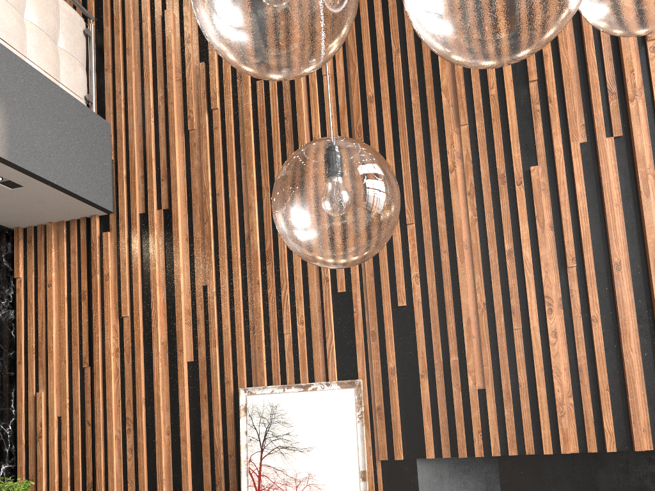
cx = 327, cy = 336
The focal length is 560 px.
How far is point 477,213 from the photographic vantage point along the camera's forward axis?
10.1 ft

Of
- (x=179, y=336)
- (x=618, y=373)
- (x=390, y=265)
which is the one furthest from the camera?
(x=179, y=336)

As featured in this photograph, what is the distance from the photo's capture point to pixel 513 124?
3033 millimetres

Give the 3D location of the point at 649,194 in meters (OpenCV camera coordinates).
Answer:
(1.62, -0.72, 2.82)

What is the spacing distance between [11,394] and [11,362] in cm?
21

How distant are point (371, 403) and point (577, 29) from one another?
2.31 m

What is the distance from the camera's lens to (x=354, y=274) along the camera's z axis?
319 centimetres

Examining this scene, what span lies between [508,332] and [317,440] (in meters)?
1.18

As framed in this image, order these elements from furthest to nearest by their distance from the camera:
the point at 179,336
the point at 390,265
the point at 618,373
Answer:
the point at 179,336
the point at 390,265
the point at 618,373

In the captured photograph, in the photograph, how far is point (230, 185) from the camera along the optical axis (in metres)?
3.42

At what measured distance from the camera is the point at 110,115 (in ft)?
12.1

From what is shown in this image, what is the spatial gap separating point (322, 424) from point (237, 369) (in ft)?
2.00

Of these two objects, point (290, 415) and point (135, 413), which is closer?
point (290, 415)

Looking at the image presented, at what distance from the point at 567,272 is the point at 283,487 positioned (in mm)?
1911

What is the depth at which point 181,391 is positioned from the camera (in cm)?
336

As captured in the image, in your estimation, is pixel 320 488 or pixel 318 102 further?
pixel 318 102

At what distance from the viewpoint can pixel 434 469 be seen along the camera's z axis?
310 cm

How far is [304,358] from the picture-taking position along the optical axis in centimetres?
322

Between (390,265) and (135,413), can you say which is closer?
(390,265)

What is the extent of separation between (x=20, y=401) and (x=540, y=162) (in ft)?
11.5

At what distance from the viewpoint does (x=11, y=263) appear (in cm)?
377

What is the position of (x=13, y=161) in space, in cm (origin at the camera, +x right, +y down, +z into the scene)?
(-159, -89, 283)

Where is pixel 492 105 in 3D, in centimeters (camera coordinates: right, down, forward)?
(91, -127, 308)
